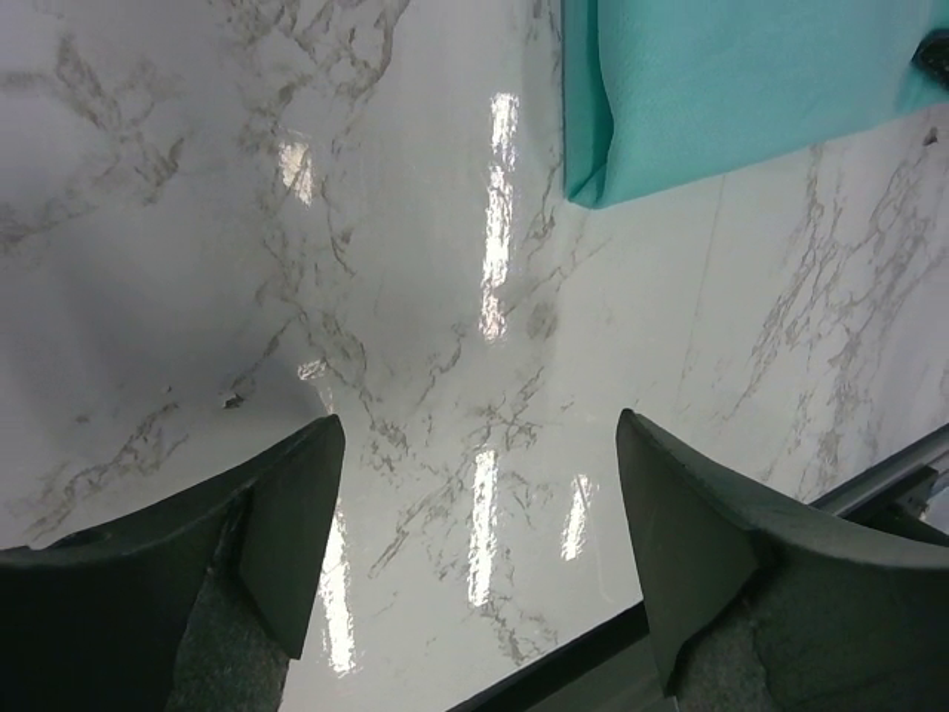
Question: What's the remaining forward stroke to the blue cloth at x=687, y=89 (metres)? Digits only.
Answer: 0.071

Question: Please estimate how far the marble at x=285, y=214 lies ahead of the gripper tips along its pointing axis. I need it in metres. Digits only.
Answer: 0.027

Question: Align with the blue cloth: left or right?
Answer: right

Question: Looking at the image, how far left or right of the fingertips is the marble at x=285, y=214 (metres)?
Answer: left 0.042

